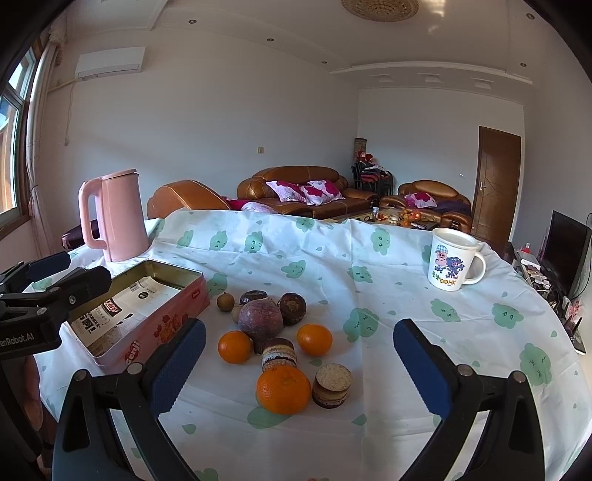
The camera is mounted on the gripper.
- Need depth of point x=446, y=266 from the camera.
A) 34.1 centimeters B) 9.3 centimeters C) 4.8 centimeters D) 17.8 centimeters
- A)
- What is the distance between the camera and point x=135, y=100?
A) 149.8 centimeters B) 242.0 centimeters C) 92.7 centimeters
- A)
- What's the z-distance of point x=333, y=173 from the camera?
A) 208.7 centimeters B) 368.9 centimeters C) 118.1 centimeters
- B)
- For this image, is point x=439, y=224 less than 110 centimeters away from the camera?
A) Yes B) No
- B)
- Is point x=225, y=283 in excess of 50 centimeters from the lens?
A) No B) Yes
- A)
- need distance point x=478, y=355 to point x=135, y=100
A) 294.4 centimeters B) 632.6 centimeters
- A)
